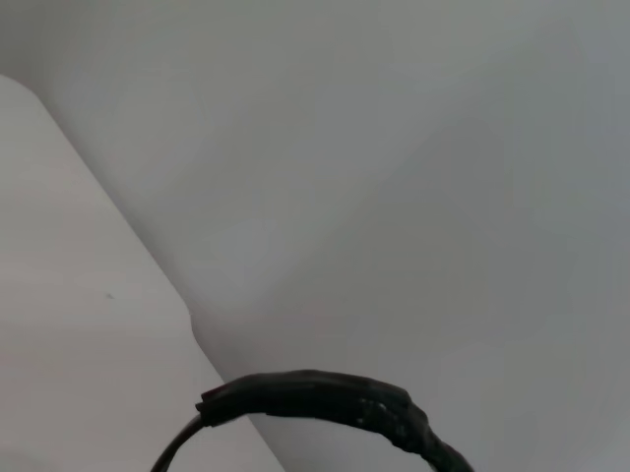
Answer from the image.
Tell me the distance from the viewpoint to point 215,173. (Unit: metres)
It's roughly 0.594 metres from the lens.
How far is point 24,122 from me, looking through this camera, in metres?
About 0.649 metres from the camera.
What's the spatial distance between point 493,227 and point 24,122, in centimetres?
Looks like 50.4 centimetres.
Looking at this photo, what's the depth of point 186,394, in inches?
Somewhere near 18.2 inches.
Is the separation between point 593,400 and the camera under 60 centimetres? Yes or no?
Yes.
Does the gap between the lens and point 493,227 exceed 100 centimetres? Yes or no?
No.
